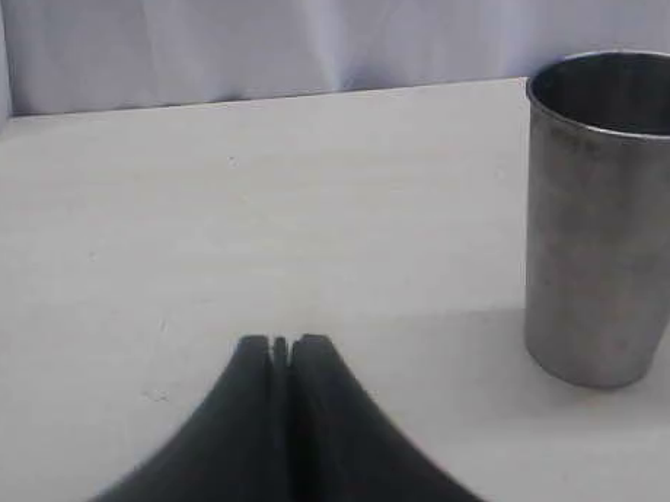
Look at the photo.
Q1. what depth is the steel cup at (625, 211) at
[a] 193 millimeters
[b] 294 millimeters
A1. b

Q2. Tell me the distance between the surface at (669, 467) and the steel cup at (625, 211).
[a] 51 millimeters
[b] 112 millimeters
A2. b

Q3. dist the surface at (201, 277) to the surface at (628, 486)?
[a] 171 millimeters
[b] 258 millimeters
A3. b

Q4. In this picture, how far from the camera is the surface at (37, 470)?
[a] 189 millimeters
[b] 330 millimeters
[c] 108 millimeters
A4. b

